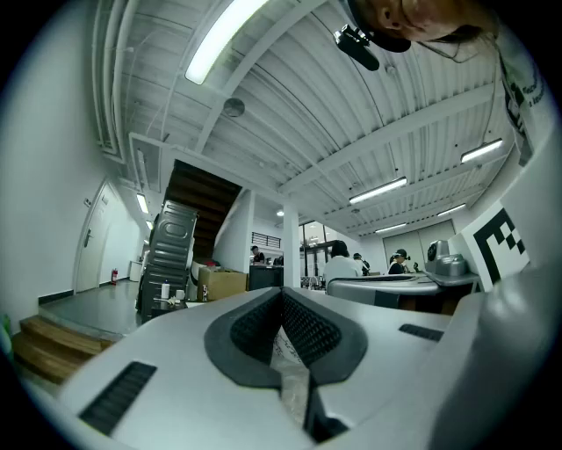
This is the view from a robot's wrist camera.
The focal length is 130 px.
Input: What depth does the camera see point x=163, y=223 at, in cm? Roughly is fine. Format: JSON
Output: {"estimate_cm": 139}
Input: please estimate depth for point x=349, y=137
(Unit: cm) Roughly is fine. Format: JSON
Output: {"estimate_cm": 168}
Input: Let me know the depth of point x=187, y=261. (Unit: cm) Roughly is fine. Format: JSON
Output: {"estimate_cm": 151}
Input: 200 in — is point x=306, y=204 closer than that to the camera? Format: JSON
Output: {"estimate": true}
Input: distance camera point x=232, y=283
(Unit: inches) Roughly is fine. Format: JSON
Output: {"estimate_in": 64}
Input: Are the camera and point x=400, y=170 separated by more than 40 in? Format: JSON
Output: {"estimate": true}
